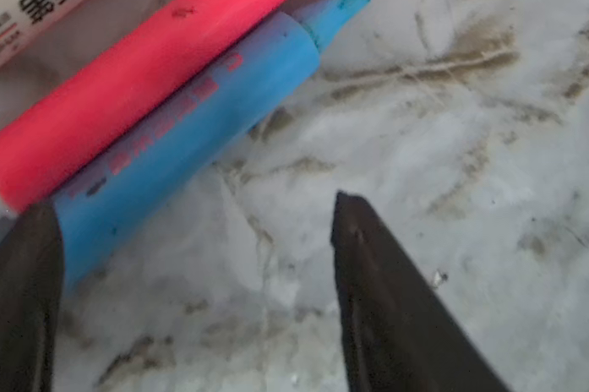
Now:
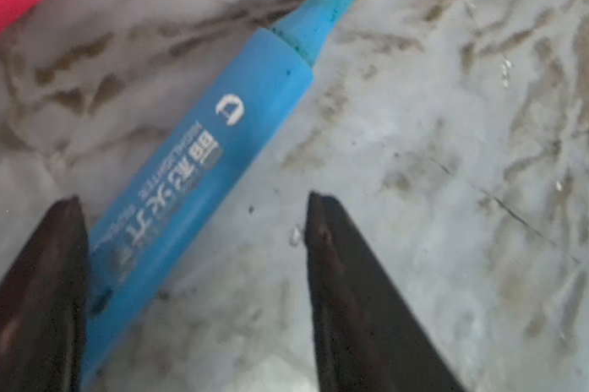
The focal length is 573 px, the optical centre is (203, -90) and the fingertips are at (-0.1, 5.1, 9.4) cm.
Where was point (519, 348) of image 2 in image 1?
out of view
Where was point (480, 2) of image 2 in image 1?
out of view
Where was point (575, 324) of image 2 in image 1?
out of view
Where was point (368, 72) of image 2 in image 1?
[508, 137]
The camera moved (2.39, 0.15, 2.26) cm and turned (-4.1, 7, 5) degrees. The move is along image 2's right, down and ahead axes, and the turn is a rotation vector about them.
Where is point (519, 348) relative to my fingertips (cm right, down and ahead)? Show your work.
Same point in image 1: out of view, so can't triangulate
Estimated depth ≈ 12.8 cm
Right of the camera ≈ 7.1 cm
Down from the camera ≈ 9.1 cm
Offset = (right, down, depth) - fingertips = (7.1, 9.1, 12.8) - (-0.1, 5.1, 9.4) = (7.2, 4.0, 3.4) cm
Is that point where the fingertips would close? no
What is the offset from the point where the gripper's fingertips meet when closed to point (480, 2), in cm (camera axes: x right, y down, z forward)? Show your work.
Same point in image 1: out of view, so can't triangulate
Estimated depth ≈ 14.3 cm
Right of the camera ≈ 6.9 cm
Down from the camera ≈ 2.1 cm
Offset = (right, down, depth) - fingertips = (6.9, 2.1, 14.3) - (-0.1, 5.1, 9.4) = (7.0, -3.0, 4.9) cm
Is that point where the fingertips would close? no
